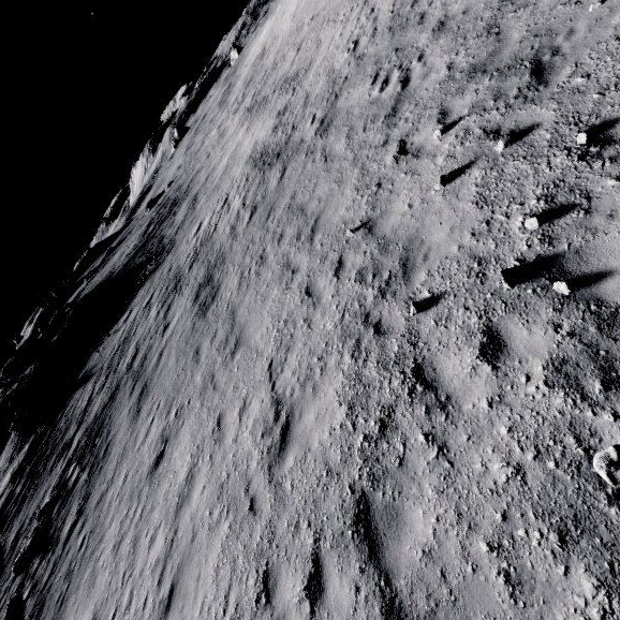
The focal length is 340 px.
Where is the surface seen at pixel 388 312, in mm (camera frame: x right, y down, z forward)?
(1422, 47, 6309)

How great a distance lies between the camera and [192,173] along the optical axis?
4231cm

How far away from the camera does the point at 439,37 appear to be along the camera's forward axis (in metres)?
9.62

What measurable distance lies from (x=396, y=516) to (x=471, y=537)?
0.96 metres

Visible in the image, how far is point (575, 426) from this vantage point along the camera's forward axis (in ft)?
12.0

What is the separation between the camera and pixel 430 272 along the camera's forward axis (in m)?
6.02

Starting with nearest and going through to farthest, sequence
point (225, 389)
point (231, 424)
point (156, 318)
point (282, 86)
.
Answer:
point (231, 424) < point (225, 389) < point (156, 318) < point (282, 86)

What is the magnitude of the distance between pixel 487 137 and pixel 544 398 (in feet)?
16.3

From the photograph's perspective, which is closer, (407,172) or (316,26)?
(407,172)

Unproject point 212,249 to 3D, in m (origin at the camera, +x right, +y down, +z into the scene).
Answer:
(-4.96, -3.08, 17.21)

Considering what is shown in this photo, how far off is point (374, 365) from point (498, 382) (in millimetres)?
2005

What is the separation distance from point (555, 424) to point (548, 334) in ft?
3.48

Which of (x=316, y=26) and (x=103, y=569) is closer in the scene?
(x=103, y=569)

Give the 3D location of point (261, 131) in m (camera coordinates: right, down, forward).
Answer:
(-3.20, -11.60, 21.99)

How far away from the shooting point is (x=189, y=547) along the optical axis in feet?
24.2

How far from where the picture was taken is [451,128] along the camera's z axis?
7.44m

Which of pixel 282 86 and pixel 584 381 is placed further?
pixel 282 86

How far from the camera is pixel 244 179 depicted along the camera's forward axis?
1933cm

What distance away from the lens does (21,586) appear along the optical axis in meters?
13.1

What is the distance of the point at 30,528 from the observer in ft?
51.2

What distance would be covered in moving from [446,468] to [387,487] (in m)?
0.91

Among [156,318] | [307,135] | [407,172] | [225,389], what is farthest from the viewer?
[156,318]

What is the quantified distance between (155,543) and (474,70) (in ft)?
44.2
